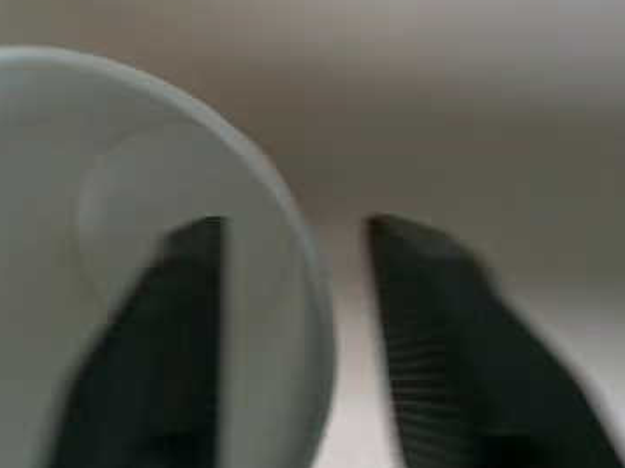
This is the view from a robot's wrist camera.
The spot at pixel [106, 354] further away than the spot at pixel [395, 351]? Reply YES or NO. NO
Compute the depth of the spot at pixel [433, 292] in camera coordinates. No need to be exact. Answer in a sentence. Seen from the camera, the spot at pixel [433, 292] lies at a depth of 3 inches.
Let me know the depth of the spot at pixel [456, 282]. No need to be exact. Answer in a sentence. The camera depth at the spot at pixel [456, 282] is 3 inches.
